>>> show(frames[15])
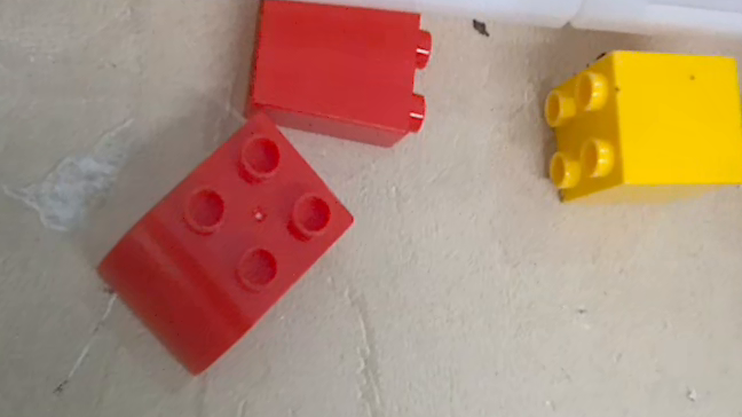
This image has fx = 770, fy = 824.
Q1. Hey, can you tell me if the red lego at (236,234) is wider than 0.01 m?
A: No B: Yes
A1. B

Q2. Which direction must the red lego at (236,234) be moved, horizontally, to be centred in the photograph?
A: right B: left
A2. A

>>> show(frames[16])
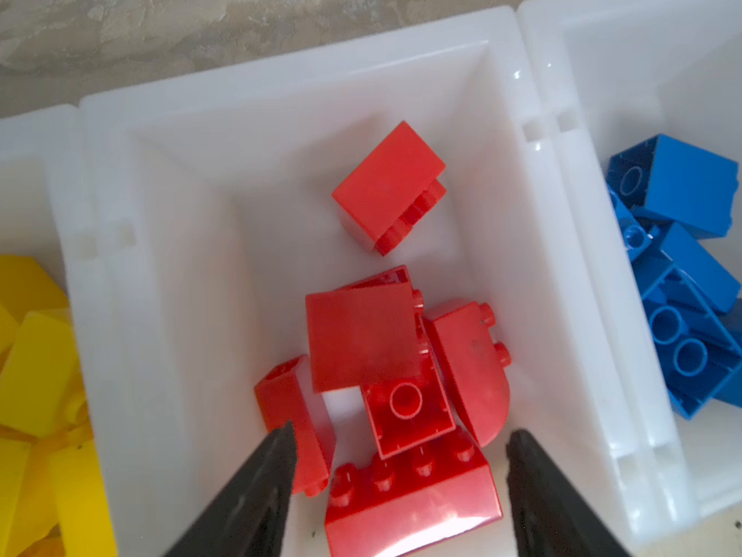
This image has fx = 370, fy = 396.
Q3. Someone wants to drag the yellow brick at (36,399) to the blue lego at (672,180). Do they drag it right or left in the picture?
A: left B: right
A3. B

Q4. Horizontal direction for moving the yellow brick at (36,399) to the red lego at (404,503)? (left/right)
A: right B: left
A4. A

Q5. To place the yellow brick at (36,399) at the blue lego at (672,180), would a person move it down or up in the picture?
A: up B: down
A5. A

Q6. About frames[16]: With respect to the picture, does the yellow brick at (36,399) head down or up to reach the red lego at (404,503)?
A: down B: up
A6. A

